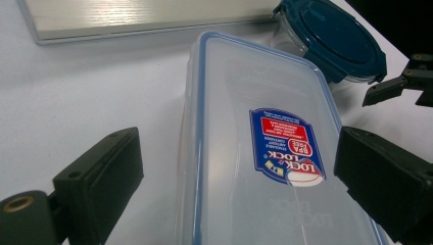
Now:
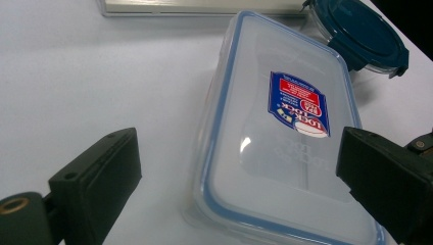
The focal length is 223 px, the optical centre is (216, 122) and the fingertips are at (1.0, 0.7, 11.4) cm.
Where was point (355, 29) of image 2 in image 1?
[330, 36]
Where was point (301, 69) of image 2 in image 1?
[281, 97]
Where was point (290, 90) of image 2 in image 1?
[274, 130]
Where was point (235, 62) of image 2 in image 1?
[206, 105]
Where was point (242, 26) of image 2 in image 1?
[206, 53]
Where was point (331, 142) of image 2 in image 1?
[328, 186]
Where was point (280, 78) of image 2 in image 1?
[261, 116]
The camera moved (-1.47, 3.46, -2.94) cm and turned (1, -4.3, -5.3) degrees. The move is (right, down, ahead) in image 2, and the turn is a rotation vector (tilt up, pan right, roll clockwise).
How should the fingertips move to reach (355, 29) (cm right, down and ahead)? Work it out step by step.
In image 1: (330, 36)
Lens distortion: small
With the camera's turn undone = (330, 36) rotated by (-1, 4.3, 5.3) degrees = (359, 49)
Disparity in y = 49 - 29 = 20 px
Pixels from centre = 49 - 122 = -73 px
Depth = (focal length × move down - pixels from centre × move ahead) / disparity = (223 × 3.46 - (-73) × (-2.94)) / 20 = (771.58 - 214.62) / 20 = 556.96 / 20 = 27.8 cm
Right of the camera ≈ 17.6 cm
Down from the camera ≈ -11.9 cm
Offset = (right, down, depth) - fingertips = (17.6, -11.9, 27.8) - (1.0, 0.7, 11.4) = (16.6, -12.6, 16.4) cm
Would the fingertips close on that exact spot? no
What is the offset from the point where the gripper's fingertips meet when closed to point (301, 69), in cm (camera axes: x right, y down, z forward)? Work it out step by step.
In image 1: (281, 97)
Lens distortion: small
With the camera's turn undone = (281, 97) rotated by (-1, 4.3, 5.3) degrees = (301, 107)
Disparity in y = 107 - 69 = 38 px
Pixels from centre = 107 - 122 = -15 px
Depth = (focal length × move down - pixels from centre × move ahead) / disparity = (223 × 3.46 - (-15) × (-2.94)) / 38 = (771.58 - 44.1) / 38 = 727.48 / 38 = 19.1 cm
Right of the camera = (x - centre x) × depth / focal length = (301 - 216) × 19.1 / 223 = 7.3 cm
Down from the camera = (y - centre y) × depth / focal length = (69 - 122) × 19.1 / 223 = -4.5 cm
Offset = (right, down, depth) - fingertips = (7.3, -4.5, 19.1) - (1.0, 0.7, 11.4) = (6.3, -5.2, 7.7) cm
Would the fingertips close on that exact spot? no
